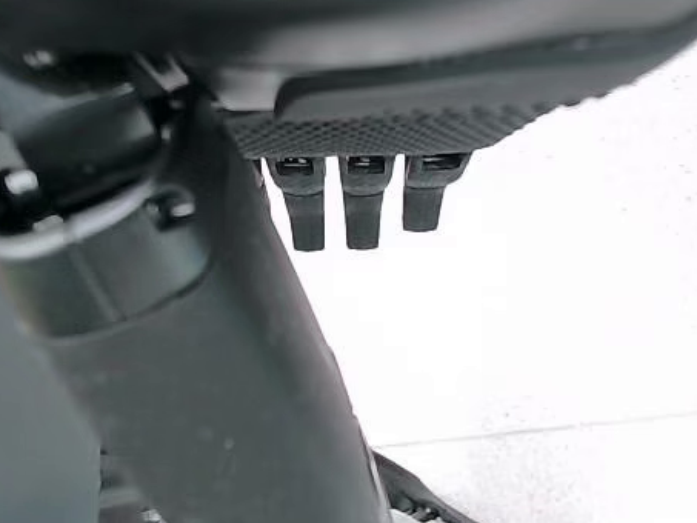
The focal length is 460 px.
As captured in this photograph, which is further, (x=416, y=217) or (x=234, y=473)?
(x=416, y=217)

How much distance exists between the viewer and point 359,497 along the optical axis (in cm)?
9.6

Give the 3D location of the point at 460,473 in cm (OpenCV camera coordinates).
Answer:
(12.1, 23.2, 50.5)

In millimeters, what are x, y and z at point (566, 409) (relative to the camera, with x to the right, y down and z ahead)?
(232, 160, 511)

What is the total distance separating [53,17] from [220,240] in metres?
0.029

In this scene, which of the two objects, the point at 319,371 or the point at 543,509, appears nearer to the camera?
the point at 319,371

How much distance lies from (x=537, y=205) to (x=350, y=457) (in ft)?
1.795

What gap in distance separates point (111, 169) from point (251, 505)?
62mm

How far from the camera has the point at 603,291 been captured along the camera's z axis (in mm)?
539

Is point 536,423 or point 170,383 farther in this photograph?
point 536,423

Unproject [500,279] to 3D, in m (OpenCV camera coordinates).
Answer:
(0.176, 0.021, 0.560)

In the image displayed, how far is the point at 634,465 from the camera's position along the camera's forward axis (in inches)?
19.20

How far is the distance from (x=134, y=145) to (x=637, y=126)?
662mm

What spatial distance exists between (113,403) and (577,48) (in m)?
0.074

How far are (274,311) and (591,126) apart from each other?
2.070 ft

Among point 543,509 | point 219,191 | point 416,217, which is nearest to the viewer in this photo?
point 219,191

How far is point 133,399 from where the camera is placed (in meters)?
0.062

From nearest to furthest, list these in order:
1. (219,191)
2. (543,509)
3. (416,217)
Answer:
1. (219,191)
2. (416,217)
3. (543,509)

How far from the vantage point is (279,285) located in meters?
0.071

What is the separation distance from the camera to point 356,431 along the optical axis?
3.65 inches

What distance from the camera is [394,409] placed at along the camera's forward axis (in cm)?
53.1

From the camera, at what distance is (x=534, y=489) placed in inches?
19.41

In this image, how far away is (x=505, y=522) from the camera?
0.487 metres
